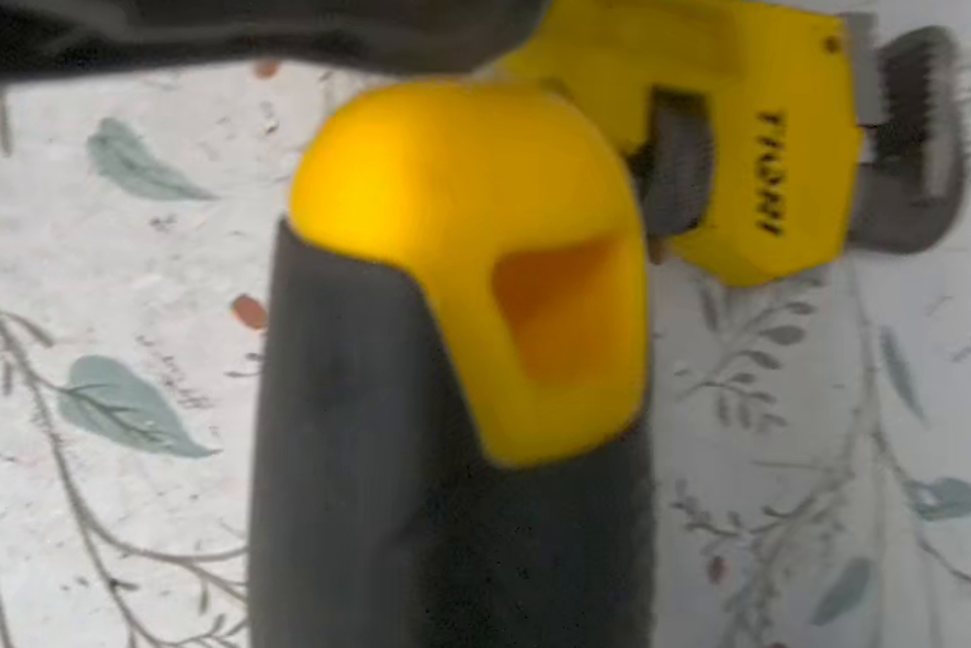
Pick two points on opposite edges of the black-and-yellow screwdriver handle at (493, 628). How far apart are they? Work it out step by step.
Actual span ≈ 2.9 cm
Opposite edges: (251, 628), (648, 628)
Apparent span = 648 - 251 = 397 px
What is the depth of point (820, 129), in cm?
22.1
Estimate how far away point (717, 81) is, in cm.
21.5
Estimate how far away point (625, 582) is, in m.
0.07
